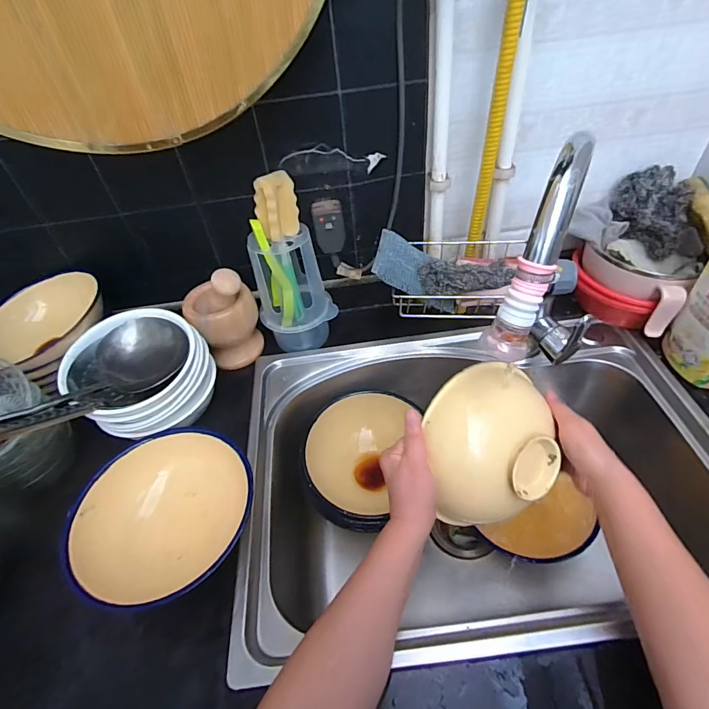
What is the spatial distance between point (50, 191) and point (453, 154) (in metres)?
0.558

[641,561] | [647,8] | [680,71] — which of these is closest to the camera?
[641,561]

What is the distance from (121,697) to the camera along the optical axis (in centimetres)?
40.1

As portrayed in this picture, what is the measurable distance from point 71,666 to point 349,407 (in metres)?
0.435

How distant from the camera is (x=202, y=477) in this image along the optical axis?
1.631 feet

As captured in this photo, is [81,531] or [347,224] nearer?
[81,531]

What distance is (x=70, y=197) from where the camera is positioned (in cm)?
59.1

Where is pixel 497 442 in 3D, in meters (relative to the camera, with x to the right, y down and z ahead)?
(0.159, 0.098, 0.468)

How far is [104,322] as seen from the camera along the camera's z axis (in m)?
0.574

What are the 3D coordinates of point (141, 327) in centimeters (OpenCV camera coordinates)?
(-28.4, -3.7, 56.4)

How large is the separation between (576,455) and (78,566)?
51.1 centimetres

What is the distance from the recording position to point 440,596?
0.591 metres

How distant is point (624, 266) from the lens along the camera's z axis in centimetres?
59.7

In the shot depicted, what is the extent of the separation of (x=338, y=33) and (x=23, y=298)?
556 mm

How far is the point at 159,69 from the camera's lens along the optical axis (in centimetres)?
38.8

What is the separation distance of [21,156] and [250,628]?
0.630 metres

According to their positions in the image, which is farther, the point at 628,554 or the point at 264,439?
the point at 264,439

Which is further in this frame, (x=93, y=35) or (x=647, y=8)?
(x=647, y=8)

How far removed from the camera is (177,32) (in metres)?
0.373

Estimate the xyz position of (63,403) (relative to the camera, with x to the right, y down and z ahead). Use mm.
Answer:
(-333, 56, 485)

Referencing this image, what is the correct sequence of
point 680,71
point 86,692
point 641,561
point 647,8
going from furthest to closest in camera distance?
point 680,71, point 647,8, point 86,692, point 641,561

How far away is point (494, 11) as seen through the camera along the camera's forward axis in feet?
1.561

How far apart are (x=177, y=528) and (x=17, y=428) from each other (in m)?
0.187
